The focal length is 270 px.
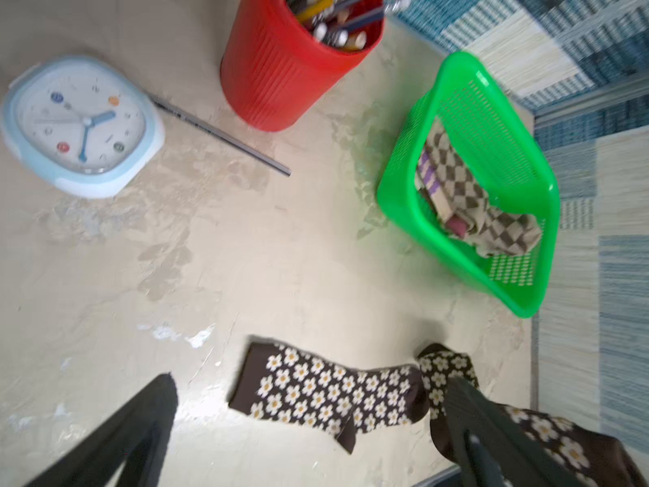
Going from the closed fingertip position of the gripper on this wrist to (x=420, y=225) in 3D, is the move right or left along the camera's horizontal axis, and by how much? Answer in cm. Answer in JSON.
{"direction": "right", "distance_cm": 11.5}

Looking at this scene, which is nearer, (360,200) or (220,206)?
(220,206)

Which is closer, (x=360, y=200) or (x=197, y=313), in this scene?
(x=197, y=313)

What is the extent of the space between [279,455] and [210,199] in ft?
0.955

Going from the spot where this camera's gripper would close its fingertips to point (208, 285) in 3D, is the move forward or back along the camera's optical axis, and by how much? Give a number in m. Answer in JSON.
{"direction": "forward", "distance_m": 0.194}

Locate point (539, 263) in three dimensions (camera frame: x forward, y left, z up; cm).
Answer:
(49.1, -38.1, -3.4)

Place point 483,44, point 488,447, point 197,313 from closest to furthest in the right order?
point 488,447, point 197,313, point 483,44

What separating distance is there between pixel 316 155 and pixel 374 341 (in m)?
0.262

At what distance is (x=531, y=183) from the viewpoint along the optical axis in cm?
51.7

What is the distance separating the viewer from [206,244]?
11.38 inches

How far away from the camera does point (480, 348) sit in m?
0.538

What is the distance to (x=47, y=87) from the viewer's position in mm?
200

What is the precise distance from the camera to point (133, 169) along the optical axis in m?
0.231

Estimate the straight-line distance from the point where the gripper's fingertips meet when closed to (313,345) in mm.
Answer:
268

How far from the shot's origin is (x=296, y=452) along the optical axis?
340 mm

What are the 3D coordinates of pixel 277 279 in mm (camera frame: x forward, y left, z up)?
(329, 58, -41)

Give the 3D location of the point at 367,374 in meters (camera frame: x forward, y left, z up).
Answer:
(0.394, -0.060, -0.175)

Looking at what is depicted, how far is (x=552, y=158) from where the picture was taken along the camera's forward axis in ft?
2.299

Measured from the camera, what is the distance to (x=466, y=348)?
1.691 ft

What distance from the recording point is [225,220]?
0.299 meters

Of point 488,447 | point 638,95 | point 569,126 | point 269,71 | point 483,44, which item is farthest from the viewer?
point 569,126

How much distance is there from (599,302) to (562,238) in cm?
14.7

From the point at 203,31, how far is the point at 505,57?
579 millimetres

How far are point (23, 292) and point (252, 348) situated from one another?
200 mm

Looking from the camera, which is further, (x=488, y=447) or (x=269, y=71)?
(x=269, y=71)

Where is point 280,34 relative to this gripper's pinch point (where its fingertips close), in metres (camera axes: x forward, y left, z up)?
(0.100, 0.031, 0.192)

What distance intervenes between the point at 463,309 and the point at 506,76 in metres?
0.491
